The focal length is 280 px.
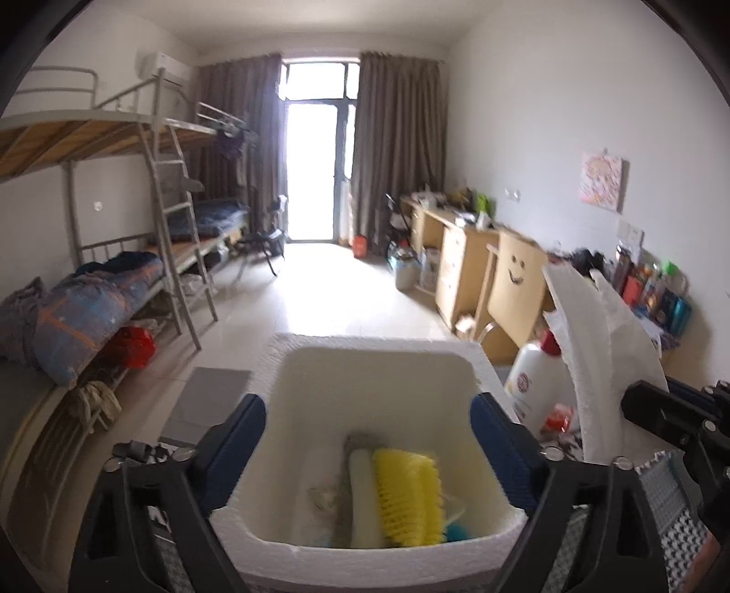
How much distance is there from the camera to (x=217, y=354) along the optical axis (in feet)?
5.044

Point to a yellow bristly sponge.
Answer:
[409,495]

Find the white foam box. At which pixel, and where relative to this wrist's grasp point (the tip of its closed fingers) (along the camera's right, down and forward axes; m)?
[379, 361], offset (0.010, -0.002, 0.078)

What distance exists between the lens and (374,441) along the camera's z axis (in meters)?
0.248

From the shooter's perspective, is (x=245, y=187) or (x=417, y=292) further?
(x=245, y=187)

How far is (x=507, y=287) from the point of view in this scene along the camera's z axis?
112.8 cm

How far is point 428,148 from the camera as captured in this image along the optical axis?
3.005 meters

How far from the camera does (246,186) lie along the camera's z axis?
2.793 metres

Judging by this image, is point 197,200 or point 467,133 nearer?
point 467,133

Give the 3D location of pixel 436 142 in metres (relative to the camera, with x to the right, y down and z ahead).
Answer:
(0.882, -2.205, 2.960)

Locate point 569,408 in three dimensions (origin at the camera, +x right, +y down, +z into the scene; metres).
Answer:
(0.296, 0.133, 0.316)

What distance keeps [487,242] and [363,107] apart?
2.490 m

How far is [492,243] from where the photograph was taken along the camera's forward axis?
157.6 cm

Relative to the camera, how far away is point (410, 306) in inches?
88.76

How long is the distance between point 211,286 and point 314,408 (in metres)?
2.576

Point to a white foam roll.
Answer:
[365,493]

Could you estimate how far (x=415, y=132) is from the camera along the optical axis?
9.561 ft

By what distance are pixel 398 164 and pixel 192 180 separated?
8.251 feet

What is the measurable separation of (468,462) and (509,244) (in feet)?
3.680

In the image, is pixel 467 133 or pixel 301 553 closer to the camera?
pixel 301 553
